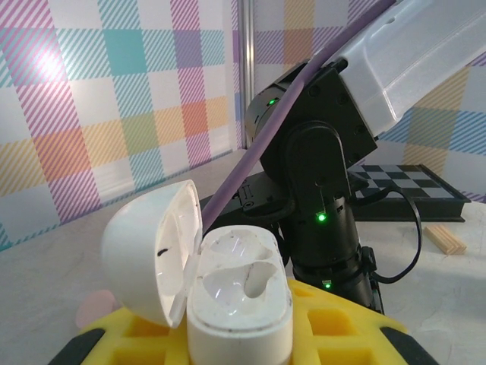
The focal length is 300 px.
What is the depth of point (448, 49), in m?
0.167
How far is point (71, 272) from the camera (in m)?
0.446
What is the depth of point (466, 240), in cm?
48.2
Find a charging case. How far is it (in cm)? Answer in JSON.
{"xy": [237, 300], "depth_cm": 5.8}
